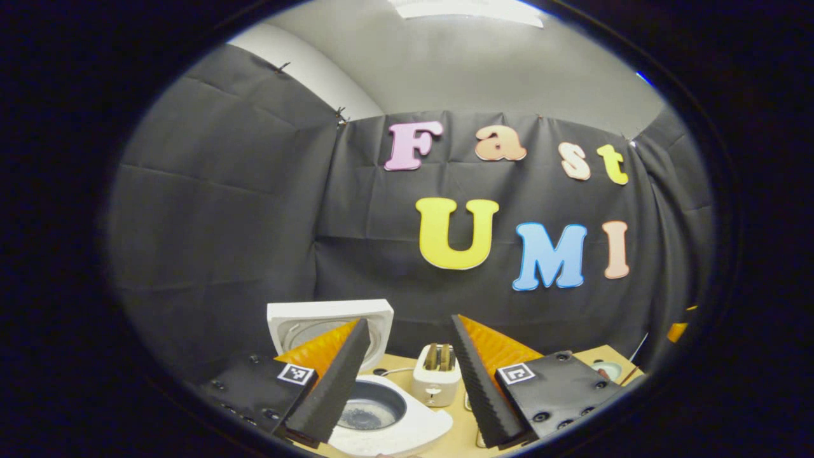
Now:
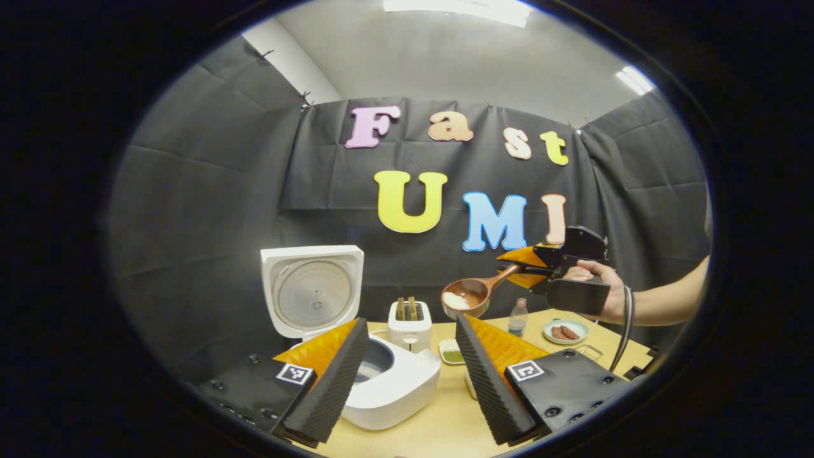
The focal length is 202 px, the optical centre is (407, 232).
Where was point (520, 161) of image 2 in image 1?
[579, 183]
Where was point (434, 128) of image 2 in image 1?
[481, 145]
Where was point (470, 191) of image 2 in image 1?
[525, 222]
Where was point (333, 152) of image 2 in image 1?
[371, 175]
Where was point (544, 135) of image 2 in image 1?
[601, 149]
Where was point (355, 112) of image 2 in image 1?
[393, 129]
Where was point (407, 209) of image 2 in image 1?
[452, 243]
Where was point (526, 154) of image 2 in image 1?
[585, 173]
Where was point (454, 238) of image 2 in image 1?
[504, 276]
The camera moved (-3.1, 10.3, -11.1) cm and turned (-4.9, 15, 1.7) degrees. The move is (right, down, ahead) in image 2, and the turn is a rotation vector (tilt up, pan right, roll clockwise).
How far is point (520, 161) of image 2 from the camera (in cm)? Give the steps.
Match in image 1: (579, 183)
Lens distortion: too large to triangulate
Estimated depth: about 102.6 cm
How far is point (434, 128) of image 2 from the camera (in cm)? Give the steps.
Match in image 1: (481, 145)
Lens distortion: too large to triangulate
Estimated depth: about 105.6 cm
